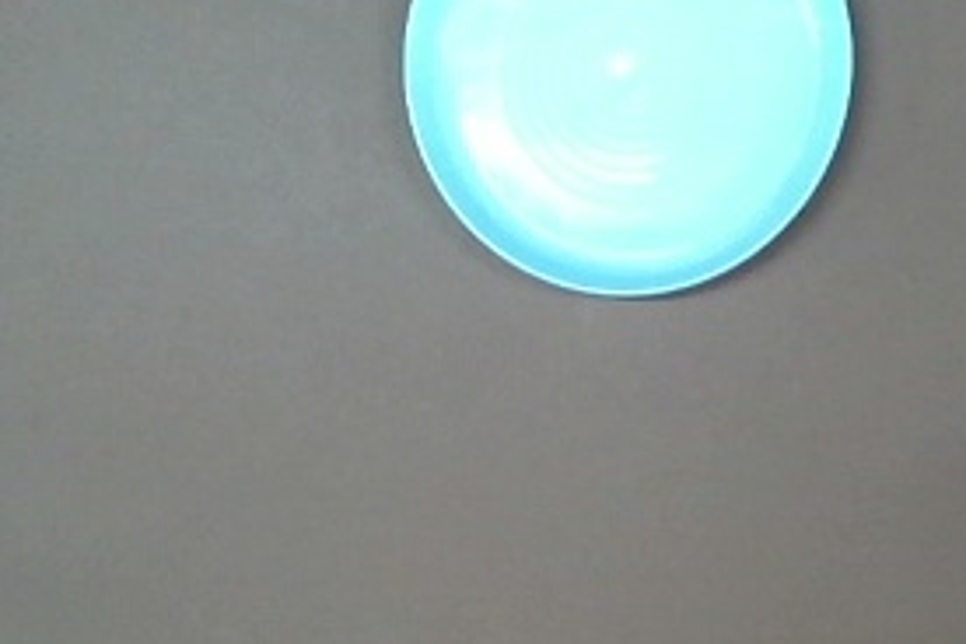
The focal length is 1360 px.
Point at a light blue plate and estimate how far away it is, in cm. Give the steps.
Pixel: (628, 19)
Opposite edges: (407, 63), (852, 63)
Apparent size = 852 - 407 = 445 px
Actual size ~ 18.3 cm
Depth = focal length * actual size / apparent size = 1360 * 18.3 / 445 = 55.9 cm
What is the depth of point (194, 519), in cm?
62.2
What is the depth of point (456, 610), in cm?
61.9
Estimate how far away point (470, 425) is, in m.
0.604
